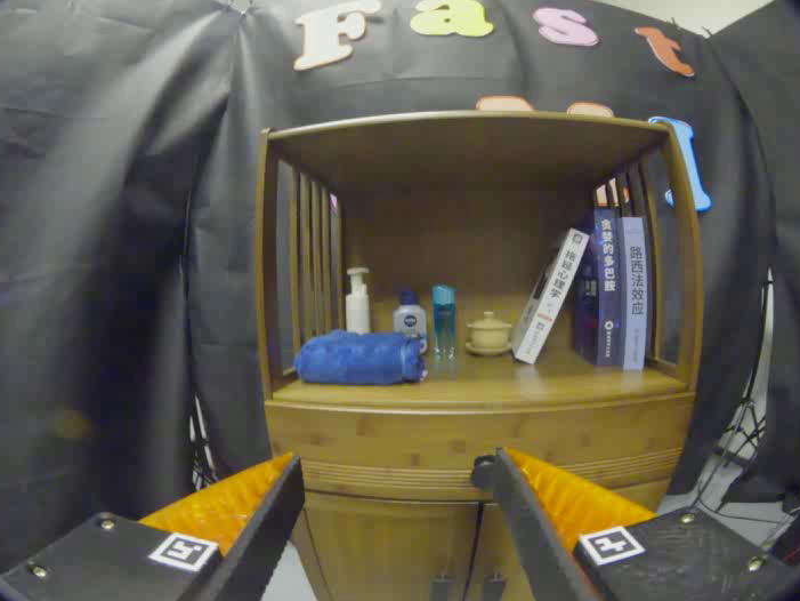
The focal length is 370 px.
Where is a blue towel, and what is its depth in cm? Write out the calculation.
Location: (339, 359)
Endpoints: (297, 357), (422, 357)
Size in the image = 422 - 297 = 125 px
Actual size ~ 16.9 cm
Depth = focal length * actual size / size in the image = 370 * 16.9 / 125 = 50.0 cm
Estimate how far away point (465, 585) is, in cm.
42.7
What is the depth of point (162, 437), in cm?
67.4
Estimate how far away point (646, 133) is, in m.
0.36
